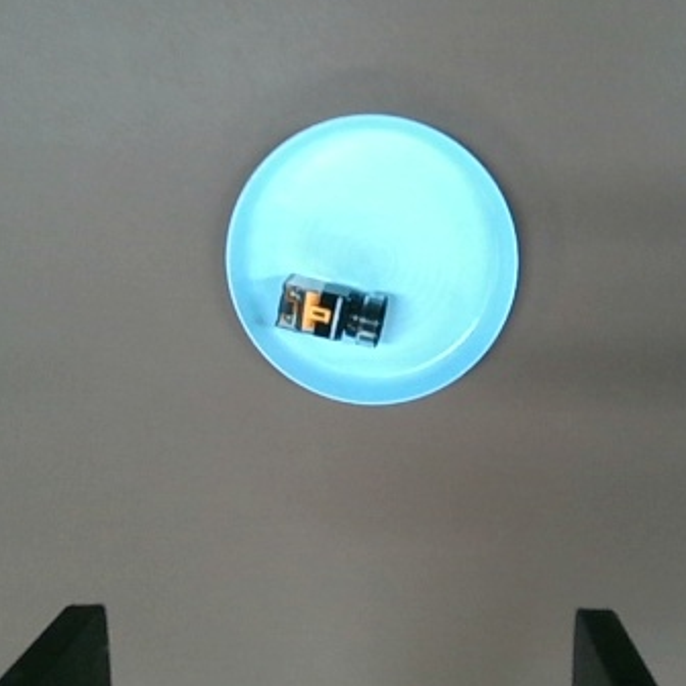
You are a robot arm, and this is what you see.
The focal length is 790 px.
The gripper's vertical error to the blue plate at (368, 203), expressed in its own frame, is 12.8 centimeters up.
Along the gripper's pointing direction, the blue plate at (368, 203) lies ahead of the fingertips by 35.6 centimeters.
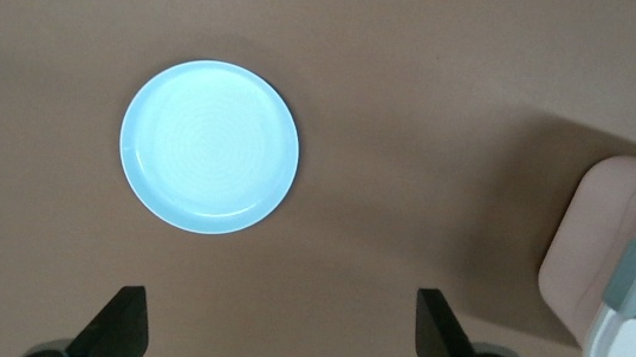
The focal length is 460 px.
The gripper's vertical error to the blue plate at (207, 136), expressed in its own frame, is 3.8 centimeters up.
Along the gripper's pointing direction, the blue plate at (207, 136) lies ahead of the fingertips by 33.4 centimeters.
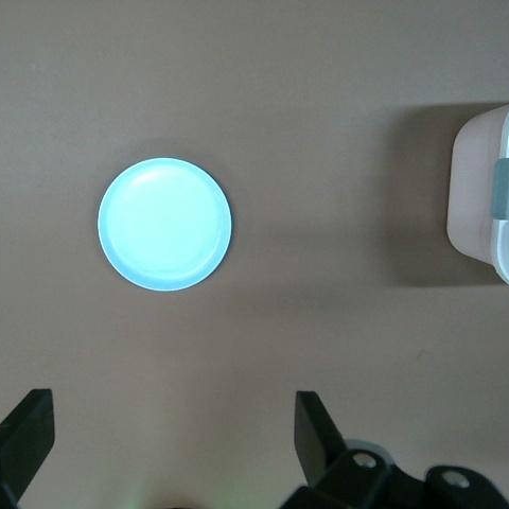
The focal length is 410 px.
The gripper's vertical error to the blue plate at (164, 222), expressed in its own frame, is 7.7 centimeters up.
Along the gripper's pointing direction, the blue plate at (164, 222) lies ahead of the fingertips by 43.2 centimeters.
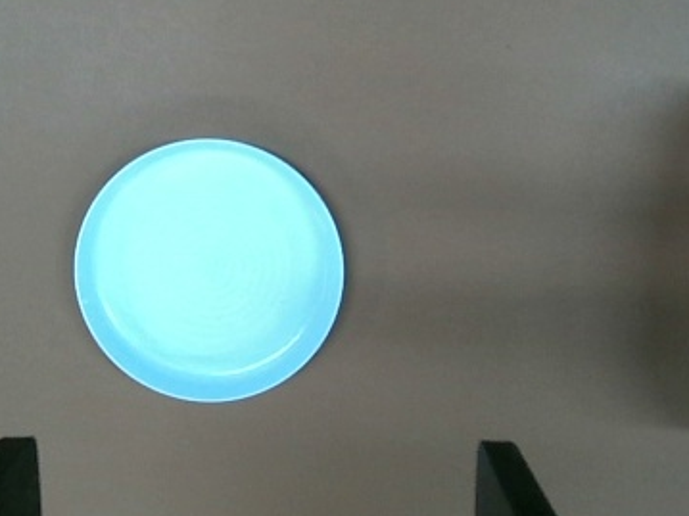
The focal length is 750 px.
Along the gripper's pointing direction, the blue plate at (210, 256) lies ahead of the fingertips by 36.6 centimeters.
